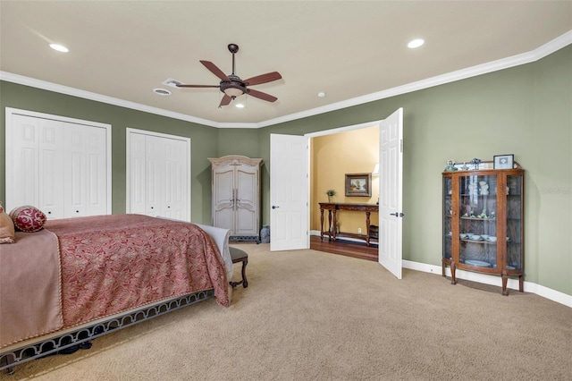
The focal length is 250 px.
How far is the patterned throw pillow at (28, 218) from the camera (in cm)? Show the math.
Endpoints: (10, 218), (46, 218)
Actual size ≈ 27.6 cm
Apparent size = 46 − 10 = 36 px
Depth = focal length × actual size ÷ apparent size = 250 × 27.6 ÷ 36 = 191.7 cm
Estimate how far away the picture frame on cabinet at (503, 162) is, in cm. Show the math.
Endpoints: (493, 161), (514, 161)
Actual size ≈ 25.0 cm
Apparent size = 514 − 493 = 21 px
Depth = focal length × actual size ÷ apparent size = 250 × 25.0 ÷ 21 = 297.6 cm
